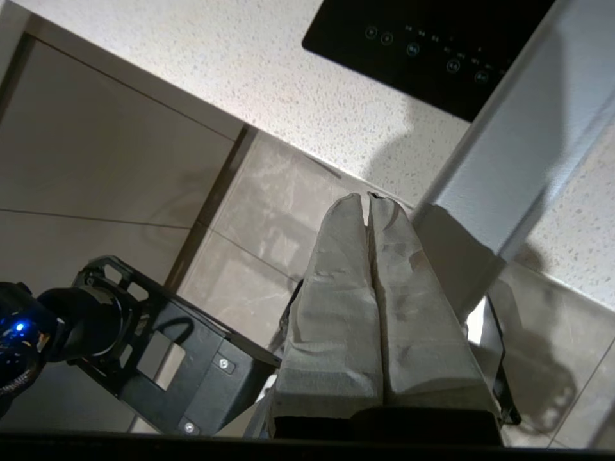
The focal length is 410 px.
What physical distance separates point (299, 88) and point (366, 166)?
0.121 m

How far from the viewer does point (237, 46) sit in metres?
0.493

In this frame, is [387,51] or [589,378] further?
[589,378]

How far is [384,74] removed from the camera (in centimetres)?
42.3

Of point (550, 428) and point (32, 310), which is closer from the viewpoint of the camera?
point (32, 310)

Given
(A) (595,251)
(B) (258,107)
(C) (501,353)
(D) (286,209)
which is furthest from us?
(D) (286,209)

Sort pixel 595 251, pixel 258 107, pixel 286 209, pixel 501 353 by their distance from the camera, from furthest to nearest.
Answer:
pixel 286 209, pixel 501 353, pixel 258 107, pixel 595 251

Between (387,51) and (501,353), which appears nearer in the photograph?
(387,51)

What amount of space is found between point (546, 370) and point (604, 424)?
0.609 ft

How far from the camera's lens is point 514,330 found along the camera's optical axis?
110.4cm

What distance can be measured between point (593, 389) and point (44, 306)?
1.234m

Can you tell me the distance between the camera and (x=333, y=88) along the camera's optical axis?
446 millimetres

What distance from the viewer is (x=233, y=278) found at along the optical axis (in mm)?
1396

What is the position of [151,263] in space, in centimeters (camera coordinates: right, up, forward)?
(-46.2, -9.8, 123.7)

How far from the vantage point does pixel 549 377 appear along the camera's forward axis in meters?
1.079

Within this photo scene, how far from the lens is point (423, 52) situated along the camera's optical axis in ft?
1.340

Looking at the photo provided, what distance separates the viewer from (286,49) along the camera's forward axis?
1.539 feet

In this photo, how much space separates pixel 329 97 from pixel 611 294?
1.078 ft

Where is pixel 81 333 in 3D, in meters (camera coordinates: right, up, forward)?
(-0.251, -0.115, 0.462)

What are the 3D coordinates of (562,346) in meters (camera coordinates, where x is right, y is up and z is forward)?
(0.683, -0.310, 1.066)

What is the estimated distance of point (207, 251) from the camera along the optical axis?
56.39 inches

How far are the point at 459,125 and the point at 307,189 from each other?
0.916 m

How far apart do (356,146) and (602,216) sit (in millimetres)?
236
